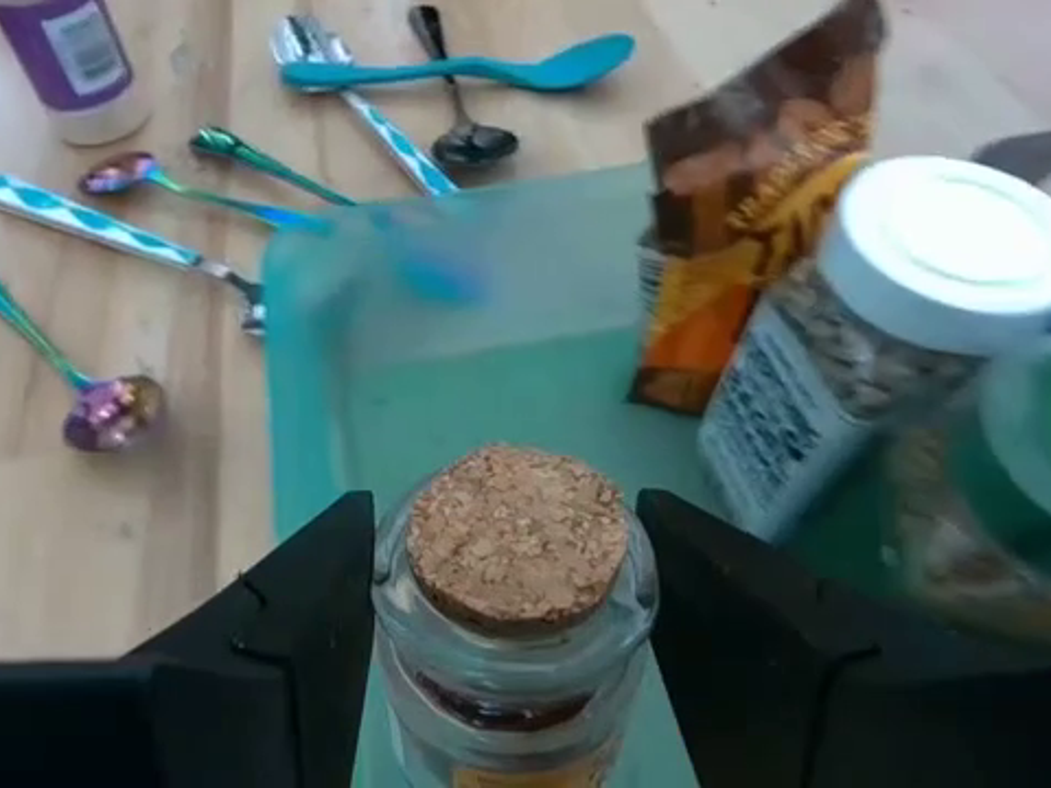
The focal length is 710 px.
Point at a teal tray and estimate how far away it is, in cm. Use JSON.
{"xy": [414, 375], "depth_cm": 25.9}
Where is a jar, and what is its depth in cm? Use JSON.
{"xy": [953, 263], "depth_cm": 13.3}
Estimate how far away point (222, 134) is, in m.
0.335
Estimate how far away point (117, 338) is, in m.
0.278
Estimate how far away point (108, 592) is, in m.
0.220
